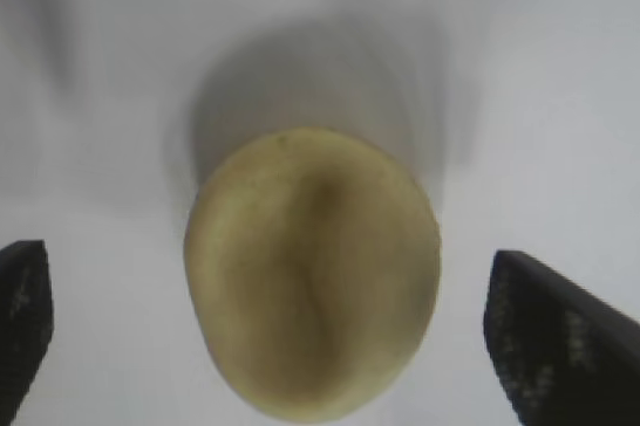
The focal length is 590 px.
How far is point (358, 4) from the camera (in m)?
0.137
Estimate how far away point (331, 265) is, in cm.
12.6
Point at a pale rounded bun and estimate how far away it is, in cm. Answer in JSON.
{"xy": [313, 241], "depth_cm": 12.6}
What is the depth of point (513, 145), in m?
0.144
